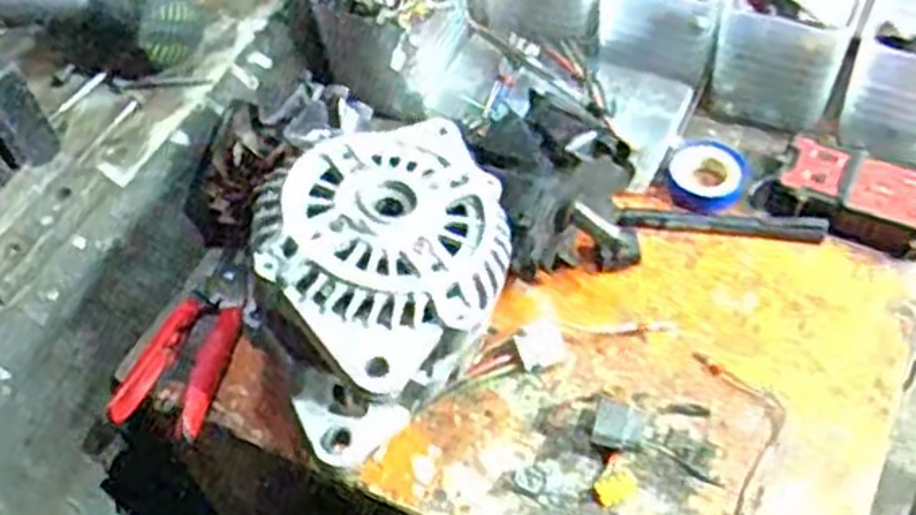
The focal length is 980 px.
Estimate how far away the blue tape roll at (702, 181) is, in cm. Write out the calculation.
Edge pixels: (664, 176), (749, 176)
Actual size across the line of sight ≈ 5.7 cm
Apparent size = 749 − 664 = 85 px
Distance from the camera = focal length × actual size / apparent size = 980 × 5.7 / 85 = 65.7 cm
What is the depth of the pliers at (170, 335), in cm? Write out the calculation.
Edge pixels: (249, 263), (178, 430)
Actual size across the line of sight ≈ 11.3 cm
Apparent size = √((249 − 178)² + (430 − 263)²) = 181 px
Distance from the camera = focal length × actual size / apparent size = 980 × 11.3 / 181 = 61.2 cm
